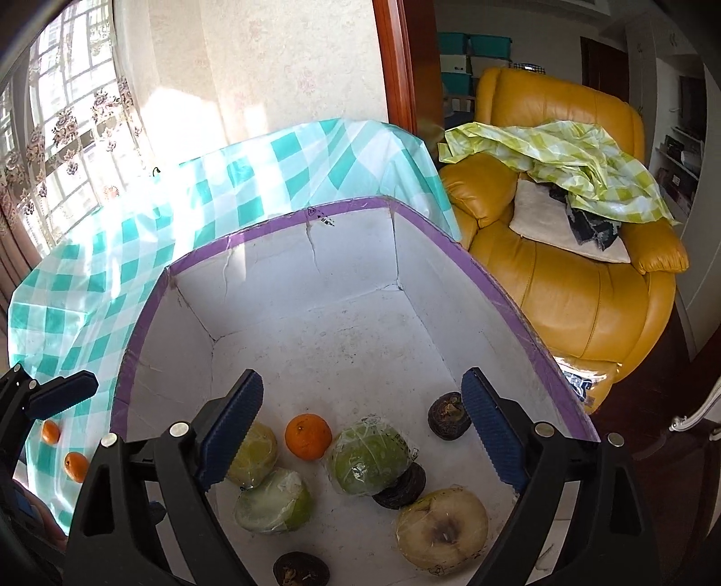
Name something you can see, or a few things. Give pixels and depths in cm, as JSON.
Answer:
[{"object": "wrapped fruit", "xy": [272, 501], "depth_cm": 14.7}, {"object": "box", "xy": [278, 226], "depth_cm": 25.8}, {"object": "orange", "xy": [307, 435], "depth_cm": 18.8}]

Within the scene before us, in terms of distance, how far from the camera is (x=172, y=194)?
19.66 inches

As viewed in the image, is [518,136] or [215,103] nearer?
[518,136]

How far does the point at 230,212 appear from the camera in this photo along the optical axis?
1.677 ft

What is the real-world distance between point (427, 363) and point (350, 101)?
28.37 inches

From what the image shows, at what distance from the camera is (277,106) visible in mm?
746

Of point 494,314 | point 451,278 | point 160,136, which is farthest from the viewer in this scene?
point 160,136

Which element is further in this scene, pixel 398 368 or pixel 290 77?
pixel 290 77

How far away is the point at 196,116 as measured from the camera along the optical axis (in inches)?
31.07

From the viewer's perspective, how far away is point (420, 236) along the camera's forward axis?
0.756 feet

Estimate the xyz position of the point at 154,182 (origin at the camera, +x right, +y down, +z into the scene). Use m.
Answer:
(-0.489, -0.274, 0.474)

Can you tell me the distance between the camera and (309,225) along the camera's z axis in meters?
0.266

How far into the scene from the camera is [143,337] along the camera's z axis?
17.6 cm

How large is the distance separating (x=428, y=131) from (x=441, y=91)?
177 mm

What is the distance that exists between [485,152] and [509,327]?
3.242ft

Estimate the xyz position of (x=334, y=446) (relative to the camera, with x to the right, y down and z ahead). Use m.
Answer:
(-0.019, 0.103, 0.173)

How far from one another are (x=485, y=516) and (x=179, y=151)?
129.9 cm

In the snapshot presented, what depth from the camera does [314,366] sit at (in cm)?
26.7
